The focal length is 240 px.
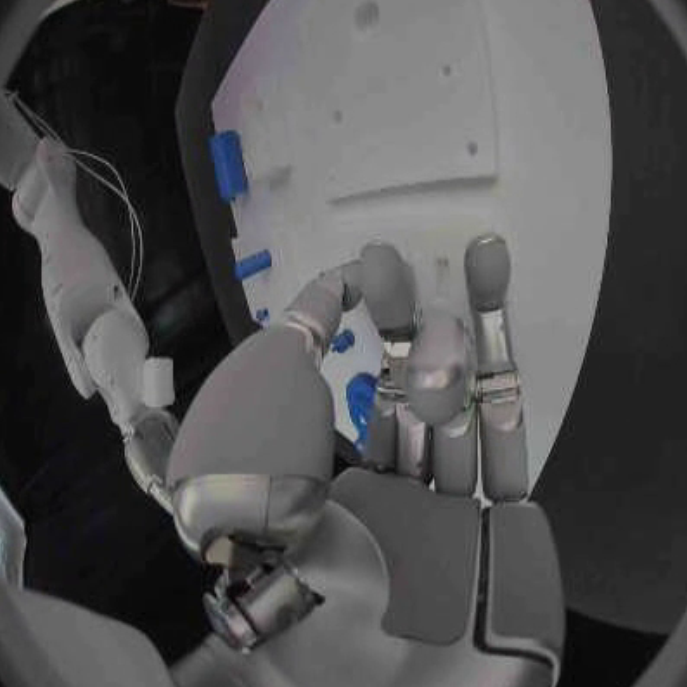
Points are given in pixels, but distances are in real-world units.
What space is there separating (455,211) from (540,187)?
4.1 centimetres

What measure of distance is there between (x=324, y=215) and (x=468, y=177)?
4.12 inches

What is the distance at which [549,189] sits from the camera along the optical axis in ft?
0.21

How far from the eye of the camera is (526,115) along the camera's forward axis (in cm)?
5.9

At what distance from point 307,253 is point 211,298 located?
1.13 metres

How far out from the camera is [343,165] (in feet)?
0.42

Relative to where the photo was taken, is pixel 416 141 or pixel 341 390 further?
pixel 341 390

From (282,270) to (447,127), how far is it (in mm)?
182

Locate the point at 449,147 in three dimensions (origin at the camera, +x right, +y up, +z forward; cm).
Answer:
(4.6, 7.0, 8.4)

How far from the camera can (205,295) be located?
1083 millimetres

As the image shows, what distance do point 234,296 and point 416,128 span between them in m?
0.43

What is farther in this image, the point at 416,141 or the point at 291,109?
the point at 291,109

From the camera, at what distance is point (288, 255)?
0.21m

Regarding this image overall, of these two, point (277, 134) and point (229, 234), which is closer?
point (277, 134)

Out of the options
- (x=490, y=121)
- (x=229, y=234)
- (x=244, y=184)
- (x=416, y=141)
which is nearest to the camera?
(x=490, y=121)

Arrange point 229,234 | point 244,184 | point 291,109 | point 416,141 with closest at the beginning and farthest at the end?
point 416,141
point 291,109
point 244,184
point 229,234

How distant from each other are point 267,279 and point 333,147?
0.16 meters

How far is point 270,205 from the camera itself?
8.12 inches

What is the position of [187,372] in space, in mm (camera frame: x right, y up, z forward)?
(-853, -132, 1133)

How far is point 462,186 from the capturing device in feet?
0.30

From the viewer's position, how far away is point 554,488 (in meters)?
0.11

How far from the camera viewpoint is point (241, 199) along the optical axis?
0.25m

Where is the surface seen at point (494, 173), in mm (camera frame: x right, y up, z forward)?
(62, 56, 75)
